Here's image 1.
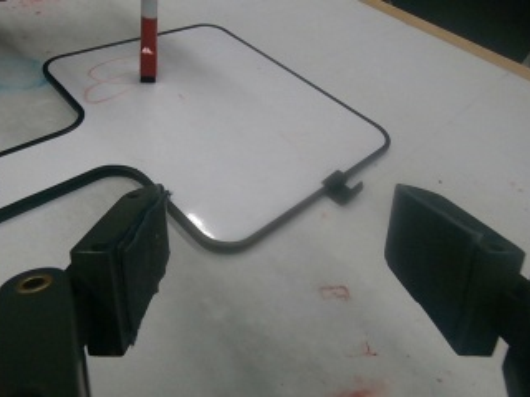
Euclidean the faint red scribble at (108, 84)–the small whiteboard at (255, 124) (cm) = 10.3
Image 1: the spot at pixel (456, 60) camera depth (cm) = 37.2
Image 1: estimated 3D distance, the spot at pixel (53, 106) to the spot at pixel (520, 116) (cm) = 36.3
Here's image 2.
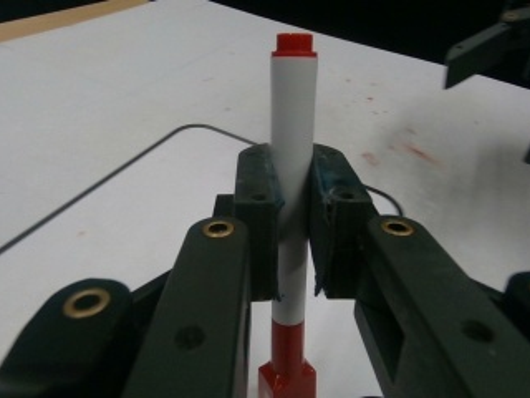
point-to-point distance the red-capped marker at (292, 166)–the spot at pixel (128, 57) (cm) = 30.6
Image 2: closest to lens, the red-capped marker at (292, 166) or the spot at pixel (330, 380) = red-capped marker at (292, 166)
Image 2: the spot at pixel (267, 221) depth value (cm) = 8.1
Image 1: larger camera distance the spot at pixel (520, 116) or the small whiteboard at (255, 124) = spot at pixel (520, 116)
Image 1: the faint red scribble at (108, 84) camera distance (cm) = 23.8
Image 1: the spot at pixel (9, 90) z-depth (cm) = 22.3
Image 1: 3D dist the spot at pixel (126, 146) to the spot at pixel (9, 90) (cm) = 9.7
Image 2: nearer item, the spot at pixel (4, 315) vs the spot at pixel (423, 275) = spot at pixel (423, 275)
